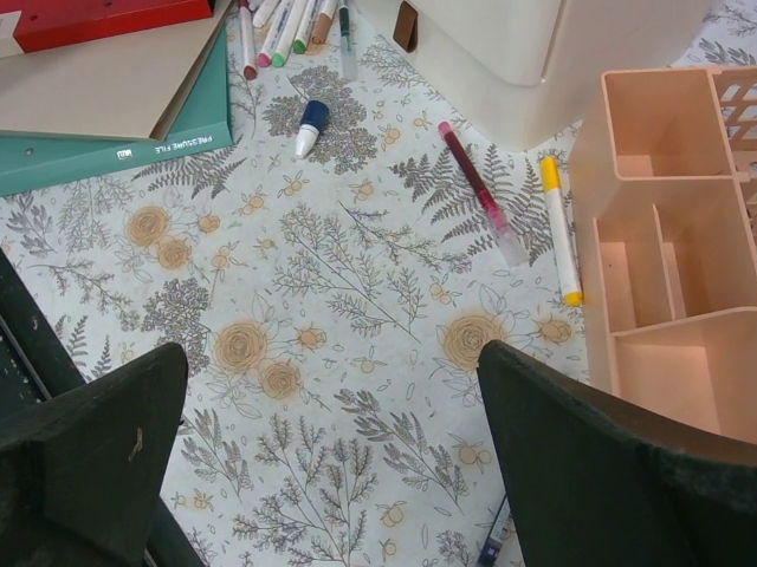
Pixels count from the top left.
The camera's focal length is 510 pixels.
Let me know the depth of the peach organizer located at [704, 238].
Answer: 314 millimetres
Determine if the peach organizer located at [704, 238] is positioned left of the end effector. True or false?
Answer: False
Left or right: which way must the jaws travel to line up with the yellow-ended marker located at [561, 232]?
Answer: Right
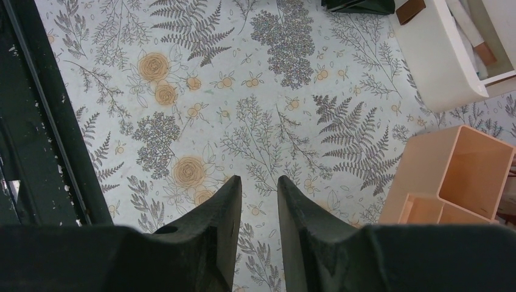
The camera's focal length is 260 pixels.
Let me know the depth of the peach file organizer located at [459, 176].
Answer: 317 millimetres
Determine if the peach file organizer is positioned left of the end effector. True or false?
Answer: False
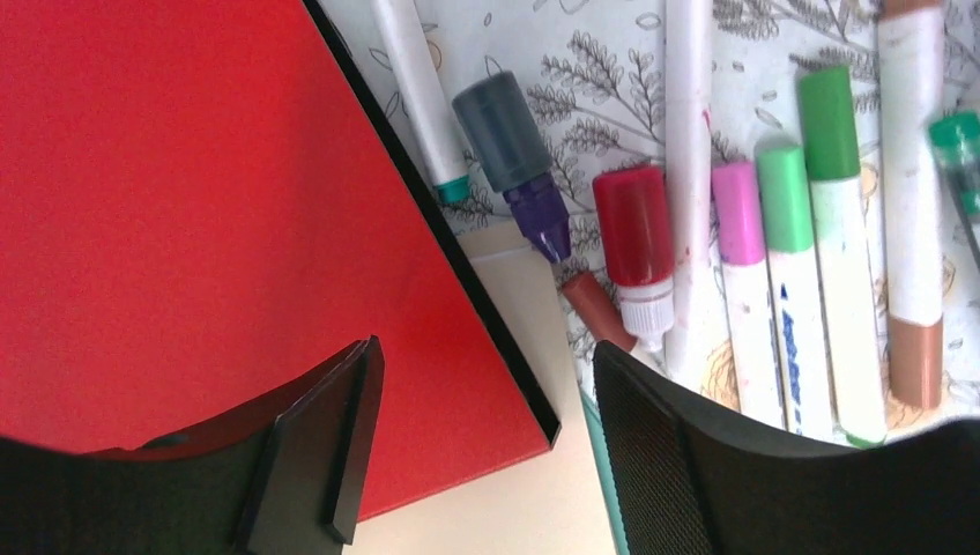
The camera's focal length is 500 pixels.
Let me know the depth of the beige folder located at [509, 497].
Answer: 185 millimetres
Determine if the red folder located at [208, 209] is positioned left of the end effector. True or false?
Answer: True
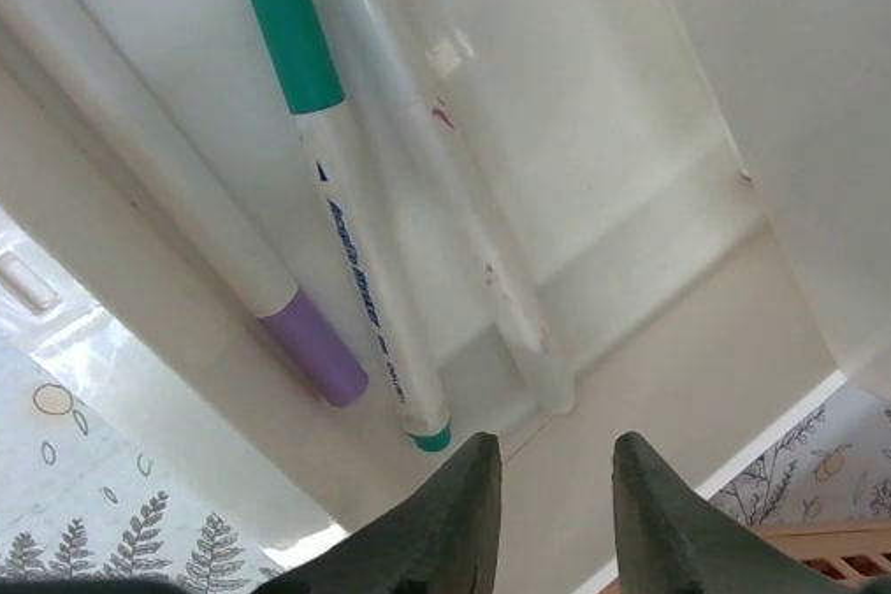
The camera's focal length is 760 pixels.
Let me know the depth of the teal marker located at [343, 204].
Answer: 177 millimetres
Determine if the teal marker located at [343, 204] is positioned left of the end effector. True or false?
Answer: True
